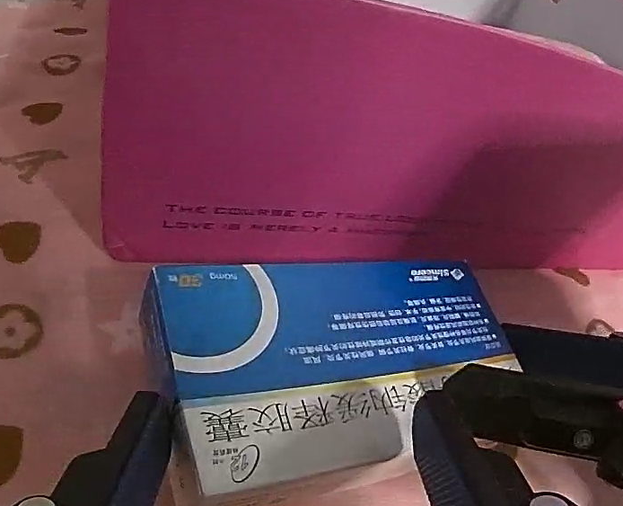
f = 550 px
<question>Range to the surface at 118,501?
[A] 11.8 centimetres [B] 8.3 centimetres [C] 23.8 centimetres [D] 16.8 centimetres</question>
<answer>[B]</answer>
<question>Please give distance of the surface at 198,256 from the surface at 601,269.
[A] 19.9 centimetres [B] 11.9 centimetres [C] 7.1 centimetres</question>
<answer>[A]</answer>
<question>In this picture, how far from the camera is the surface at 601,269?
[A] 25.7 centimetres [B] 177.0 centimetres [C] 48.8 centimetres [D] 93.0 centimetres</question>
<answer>[A]</answer>
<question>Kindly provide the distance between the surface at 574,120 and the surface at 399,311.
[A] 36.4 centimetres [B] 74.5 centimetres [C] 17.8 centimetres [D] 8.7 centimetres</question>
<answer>[D]</answer>
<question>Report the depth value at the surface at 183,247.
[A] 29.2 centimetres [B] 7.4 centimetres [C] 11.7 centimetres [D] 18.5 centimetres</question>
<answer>[D]</answer>
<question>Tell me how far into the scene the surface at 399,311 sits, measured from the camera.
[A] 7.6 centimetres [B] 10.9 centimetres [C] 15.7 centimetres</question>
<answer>[C]</answer>
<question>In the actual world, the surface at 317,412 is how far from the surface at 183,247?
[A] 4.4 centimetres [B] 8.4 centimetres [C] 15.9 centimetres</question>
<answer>[B]</answer>
